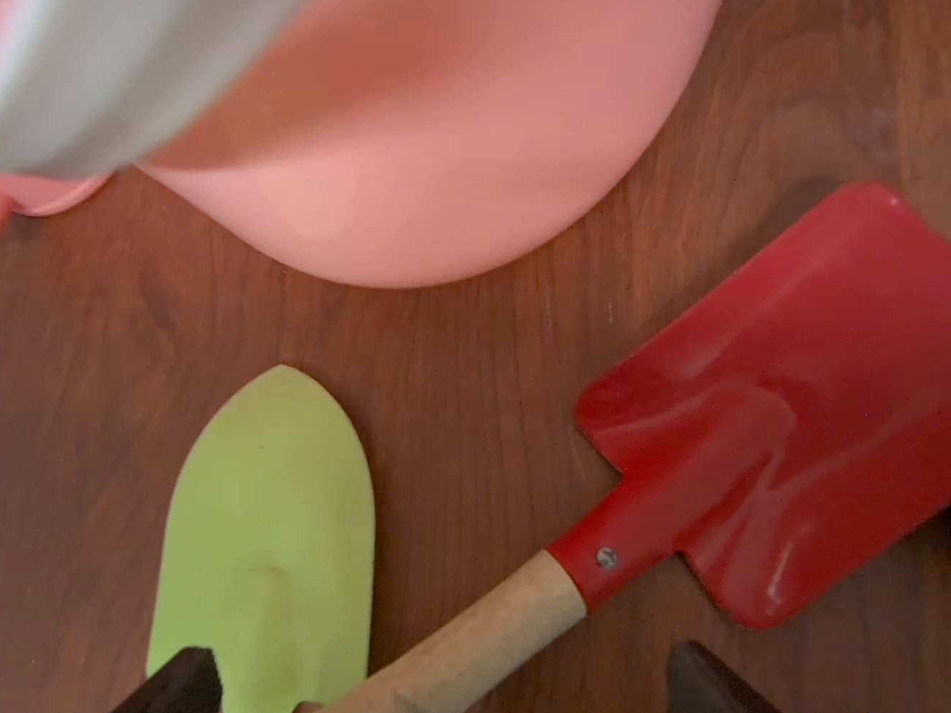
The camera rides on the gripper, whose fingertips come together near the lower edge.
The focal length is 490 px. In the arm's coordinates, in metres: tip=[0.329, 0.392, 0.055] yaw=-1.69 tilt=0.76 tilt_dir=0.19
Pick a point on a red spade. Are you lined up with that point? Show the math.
Red spade: at (823, 437)
Spot straight below the gripper: (473, 653)
Error right in the picture ≈ 0.082 m
Error up in the picture ≈ 0.047 m
Picture right, in the arm's axes = (cos(yaw), sin(yaw)) = (cos(-1.69), sin(-1.69)) = (-0.119, -0.993)
Picture up, in the arm's axes = (-sin(yaw), cos(yaw)) = (0.993, -0.119)
Move = error right · picture right + error up · picture up = 0.082 · (-0.119, -0.993) + 0.047 · (0.993, -0.119) = (0.037, -0.087) m
Goal = tip + move = (0.329, 0.392) + (0.037, -0.087) = (0.366, 0.305) m
Length of the move = √(0.037² + (-0.087)²) = 0.095 m
Lined up (within 0.02 m)? 0.095 ≥ 0.02, so no
